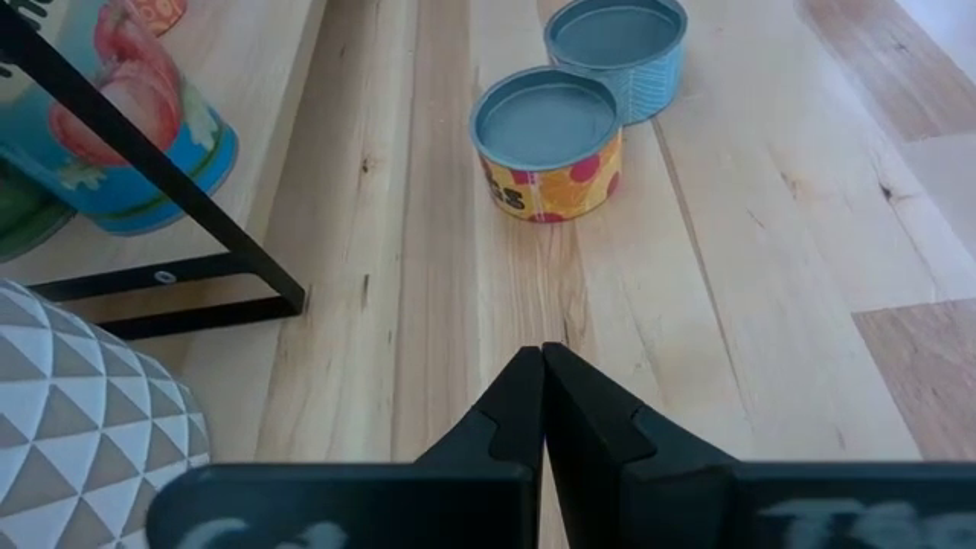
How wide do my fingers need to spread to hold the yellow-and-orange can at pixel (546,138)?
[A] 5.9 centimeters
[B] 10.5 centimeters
[A] 5.9 centimeters
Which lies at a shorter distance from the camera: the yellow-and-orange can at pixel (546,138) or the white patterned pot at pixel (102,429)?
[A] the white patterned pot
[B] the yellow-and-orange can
[A] the white patterned pot
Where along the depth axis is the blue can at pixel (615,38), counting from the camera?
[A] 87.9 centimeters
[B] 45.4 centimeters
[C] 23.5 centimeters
[C] 23.5 centimeters
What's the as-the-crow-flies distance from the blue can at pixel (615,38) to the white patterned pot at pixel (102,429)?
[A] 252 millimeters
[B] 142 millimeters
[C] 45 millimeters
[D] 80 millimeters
[A] 252 millimeters
